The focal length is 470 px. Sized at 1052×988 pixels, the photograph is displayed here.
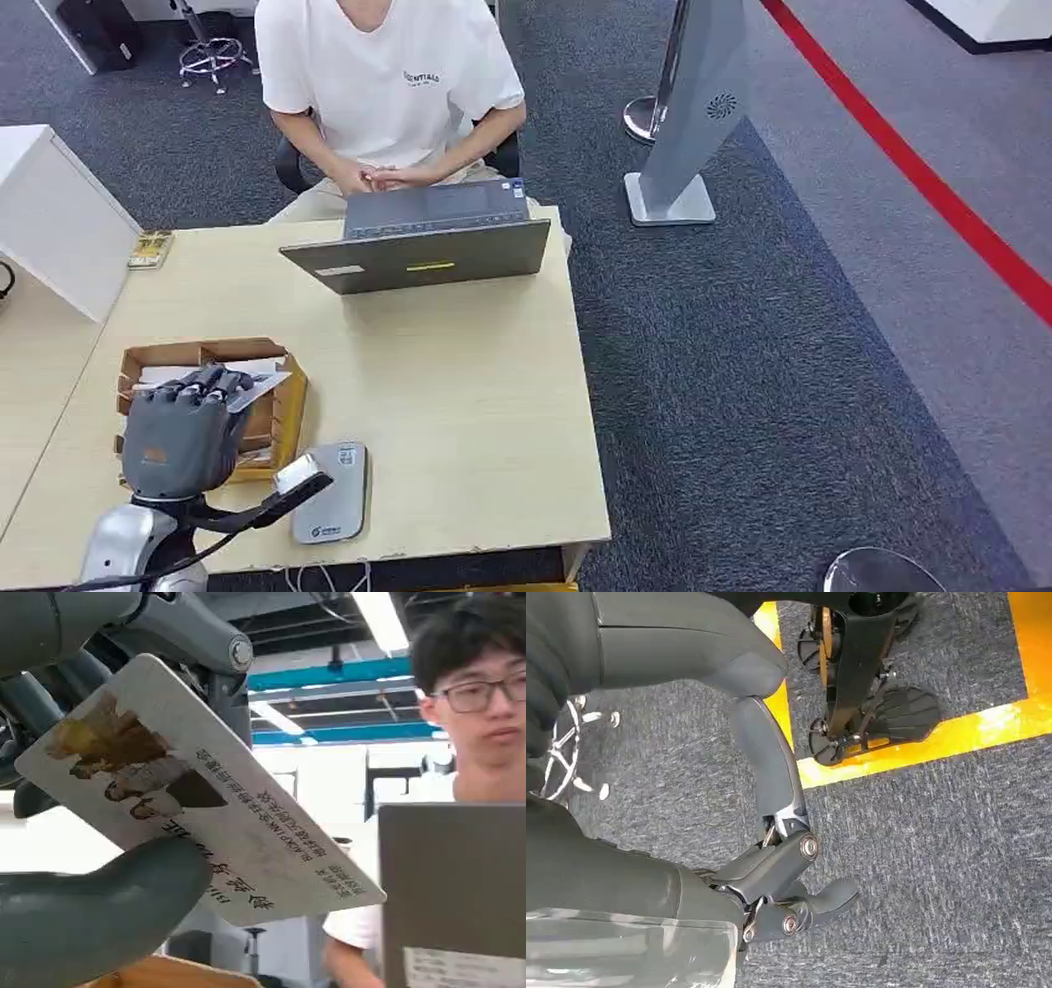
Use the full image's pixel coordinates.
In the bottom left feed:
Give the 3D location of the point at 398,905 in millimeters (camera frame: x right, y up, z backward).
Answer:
(80, -69, -283)

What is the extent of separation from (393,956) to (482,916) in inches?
2.26

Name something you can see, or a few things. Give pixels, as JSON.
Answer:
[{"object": "card", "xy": [198, 788]}]

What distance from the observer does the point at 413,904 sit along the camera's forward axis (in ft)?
0.916

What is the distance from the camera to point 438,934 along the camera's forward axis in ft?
0.910

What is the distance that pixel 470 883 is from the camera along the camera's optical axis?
26.6cm

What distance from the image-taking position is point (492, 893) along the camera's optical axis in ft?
0.860

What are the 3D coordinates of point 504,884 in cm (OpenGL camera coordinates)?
(12.9, -5.0, -25.9)

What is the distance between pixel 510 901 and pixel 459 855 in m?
0.034

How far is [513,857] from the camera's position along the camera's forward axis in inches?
10.08

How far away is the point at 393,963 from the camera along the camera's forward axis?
291mm

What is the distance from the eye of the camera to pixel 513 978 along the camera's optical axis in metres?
0.266

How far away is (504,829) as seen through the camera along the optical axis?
25.5cm
